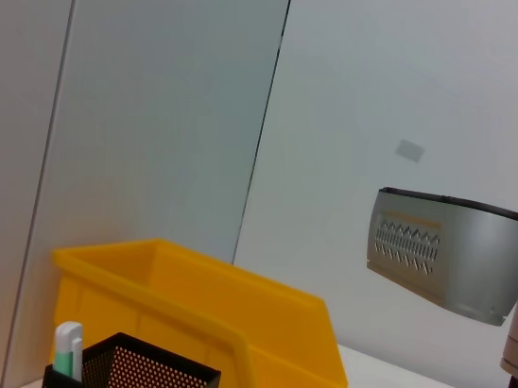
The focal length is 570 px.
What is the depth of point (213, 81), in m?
0.655
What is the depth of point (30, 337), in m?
0.482
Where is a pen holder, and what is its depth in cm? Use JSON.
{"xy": [122, 362], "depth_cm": 35.9}
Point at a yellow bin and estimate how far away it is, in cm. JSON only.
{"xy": [269, 328], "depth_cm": 50.5}
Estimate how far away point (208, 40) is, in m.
0.626
